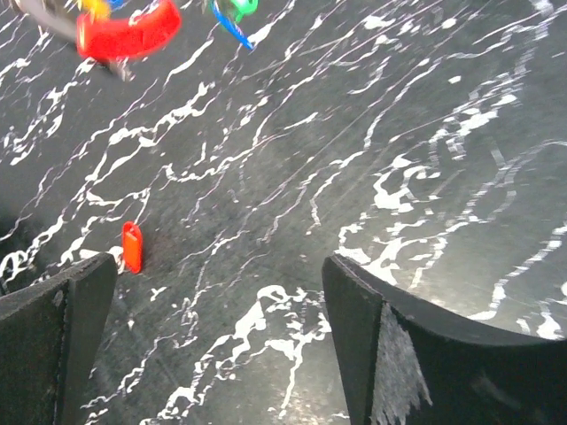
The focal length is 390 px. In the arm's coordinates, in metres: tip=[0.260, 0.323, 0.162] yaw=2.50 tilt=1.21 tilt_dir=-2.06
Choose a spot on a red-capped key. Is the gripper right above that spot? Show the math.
Red-capped key: pixel (130, 230)
Spot straight below the gripper: (296, 296)
Gap right in the picture ≈ -0.128 m
Gap up in the picture ≈ 0.056 m
Picture right, in the arm's axes = (cos(yaw), sin(yaw)) = (cos(2.50), sin(2.50)) = (-0.801, 0.598)
Picture up, in the arm's axes = (-sin(yaw), cos(yaw)) = (-0.598, -0.801)
Move = gap right · picture right + gap up · picture up = -0.128 · (-0.801, 0.598) + 0.056 · (-0.598, -0.801) = (0.069, -0.121) m
New position = tip + move = (0.260, 0.323) + (0.069, -0.121) = (0.329, 0.202) m
Length of the move = √(0.069² + (-0.121)²) = 0.139 m
Lined up (within 0.02 m)? 0.139 ≥ 0.02, so no
